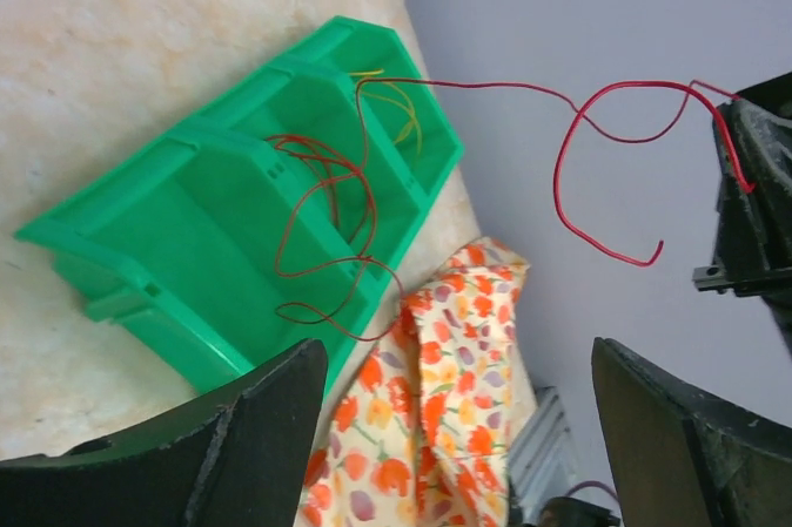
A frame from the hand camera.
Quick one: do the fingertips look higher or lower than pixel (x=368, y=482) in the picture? higher
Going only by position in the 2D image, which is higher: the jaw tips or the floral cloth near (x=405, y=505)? the jaw tips
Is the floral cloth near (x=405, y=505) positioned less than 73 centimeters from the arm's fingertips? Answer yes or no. yes
